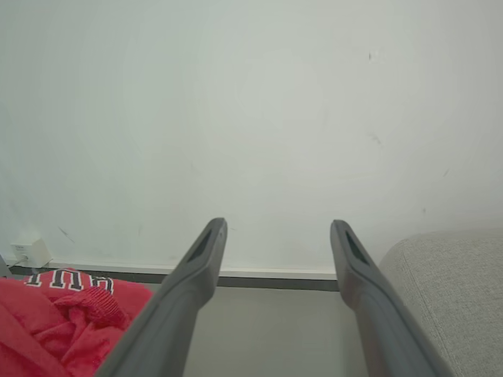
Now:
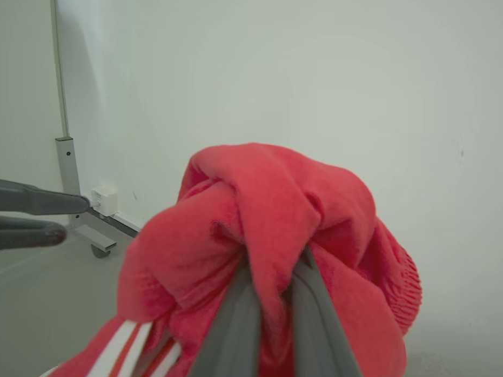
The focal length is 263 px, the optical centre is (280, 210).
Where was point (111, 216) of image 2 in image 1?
[45, 266]
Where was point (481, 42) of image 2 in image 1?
out of view
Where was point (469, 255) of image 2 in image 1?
[403, 145]
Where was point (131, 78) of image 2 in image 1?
[6, 100]
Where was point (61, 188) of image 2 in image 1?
out of view
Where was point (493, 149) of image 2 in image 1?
[386, 38]
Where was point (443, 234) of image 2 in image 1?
[375, 134]
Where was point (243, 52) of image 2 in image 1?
[119, 25]
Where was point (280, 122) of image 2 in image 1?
[186, 86]
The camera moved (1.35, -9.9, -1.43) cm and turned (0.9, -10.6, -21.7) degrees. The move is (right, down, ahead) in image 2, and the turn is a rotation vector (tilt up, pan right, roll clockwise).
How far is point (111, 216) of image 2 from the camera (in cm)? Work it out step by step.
Same point in image 1: (45, 266)
Lens distortion: too large to triangulate
Depth by eye ≈ 100.3 cm
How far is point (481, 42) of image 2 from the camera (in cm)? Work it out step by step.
Same point in image 1: out of view, so can't triangulate
Depth by eye ≈ 41.4 cm
